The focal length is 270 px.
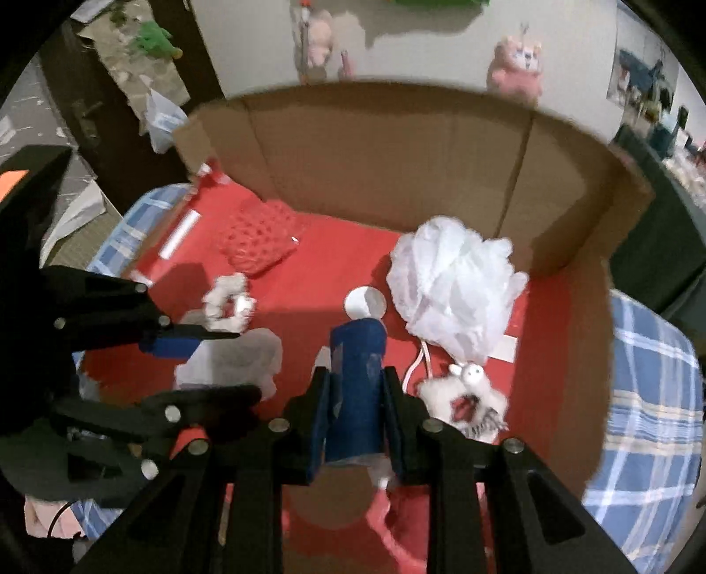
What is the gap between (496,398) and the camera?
148 millimetres

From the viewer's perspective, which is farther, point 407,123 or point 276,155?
point 276,155

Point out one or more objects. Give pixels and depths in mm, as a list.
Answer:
- dark blue rolled cloth [358, 380]: 109 mm
- small white plush animal [470, 393]: 152 mm

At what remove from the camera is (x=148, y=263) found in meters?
0.203

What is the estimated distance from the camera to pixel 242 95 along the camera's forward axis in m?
0.156

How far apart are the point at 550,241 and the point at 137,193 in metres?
1.414

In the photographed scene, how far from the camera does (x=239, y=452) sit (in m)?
0.068

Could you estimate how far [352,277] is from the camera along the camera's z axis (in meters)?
0.219

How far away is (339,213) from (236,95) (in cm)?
14.9

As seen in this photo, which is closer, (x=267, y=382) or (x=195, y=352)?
(x=195, y=352)

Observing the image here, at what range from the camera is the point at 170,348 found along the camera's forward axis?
0.134 m

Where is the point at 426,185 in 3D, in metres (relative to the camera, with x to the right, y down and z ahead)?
(0.053, -0.089, 0.179)

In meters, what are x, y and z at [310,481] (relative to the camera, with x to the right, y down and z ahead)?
(-0.012, 0.051, 0.066)

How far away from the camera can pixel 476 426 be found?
141 millimetres

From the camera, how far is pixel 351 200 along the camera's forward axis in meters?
0.226

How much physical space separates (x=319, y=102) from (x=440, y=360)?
0.201 m

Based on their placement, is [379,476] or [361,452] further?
[379,476]

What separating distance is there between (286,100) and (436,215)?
148 millimetres
